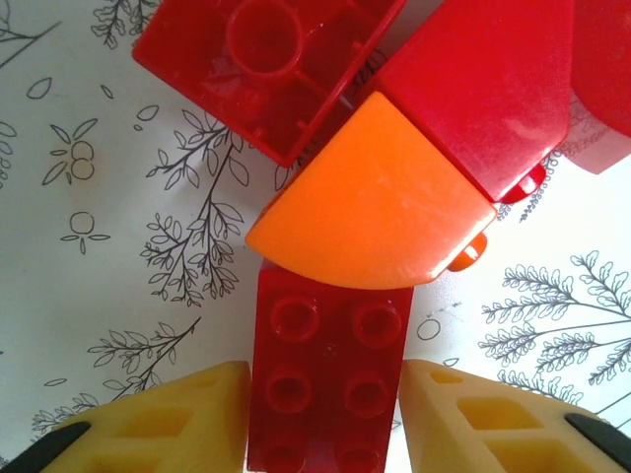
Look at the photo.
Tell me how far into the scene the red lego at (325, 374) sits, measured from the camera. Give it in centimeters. Close to 8.1 centimeters.
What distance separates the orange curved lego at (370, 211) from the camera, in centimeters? Roughly 6.1 centimeters.
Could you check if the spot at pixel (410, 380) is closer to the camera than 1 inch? No.
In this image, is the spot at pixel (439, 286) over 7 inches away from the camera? No.
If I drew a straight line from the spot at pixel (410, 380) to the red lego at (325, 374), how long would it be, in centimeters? 1.8 centimeters
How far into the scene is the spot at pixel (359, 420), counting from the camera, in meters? Estimated at 0.084 meters.
